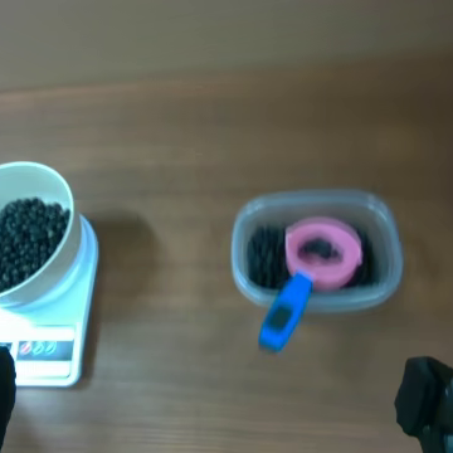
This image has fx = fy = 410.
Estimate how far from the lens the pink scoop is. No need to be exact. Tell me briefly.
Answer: Close to 15 inches.
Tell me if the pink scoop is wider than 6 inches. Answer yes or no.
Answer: no
